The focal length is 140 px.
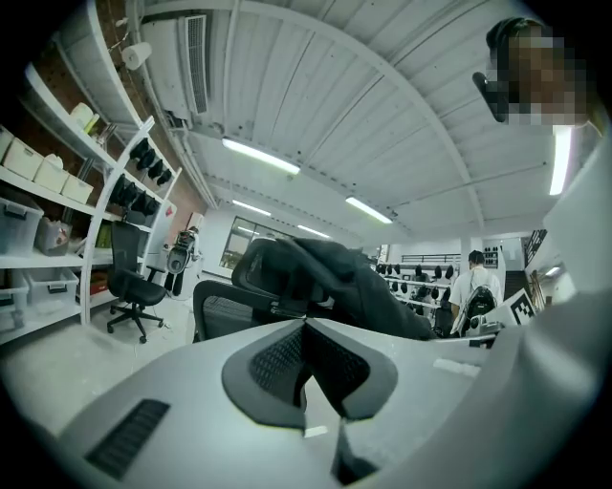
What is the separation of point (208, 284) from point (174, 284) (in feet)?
9.169

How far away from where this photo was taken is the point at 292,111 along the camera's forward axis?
4.724 feet

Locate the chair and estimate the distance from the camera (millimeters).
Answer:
[225, 314], 351 millimeters

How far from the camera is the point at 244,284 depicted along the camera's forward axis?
0.376 meters

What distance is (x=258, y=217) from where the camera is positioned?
5278mm

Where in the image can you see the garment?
(354, 282)

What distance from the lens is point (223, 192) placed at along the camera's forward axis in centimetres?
424.1

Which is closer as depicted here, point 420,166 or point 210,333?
point 210,333

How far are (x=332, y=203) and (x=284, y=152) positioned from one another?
1.816 metres

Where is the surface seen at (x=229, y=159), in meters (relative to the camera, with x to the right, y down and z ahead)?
(-1.710, -1.921, 2.737)

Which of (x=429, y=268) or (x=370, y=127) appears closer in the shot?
(x=370, y=127)

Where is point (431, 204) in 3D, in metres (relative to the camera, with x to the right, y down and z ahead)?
(2.516, -0.819, 2.299)

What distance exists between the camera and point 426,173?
1715 mm

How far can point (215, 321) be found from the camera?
349 mm

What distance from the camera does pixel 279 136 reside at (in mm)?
1895

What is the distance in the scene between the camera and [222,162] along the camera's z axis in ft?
9.417

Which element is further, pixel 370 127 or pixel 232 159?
pixel 232 159

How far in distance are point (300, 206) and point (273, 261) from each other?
414.8cm

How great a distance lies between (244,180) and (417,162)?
3824 millimetres
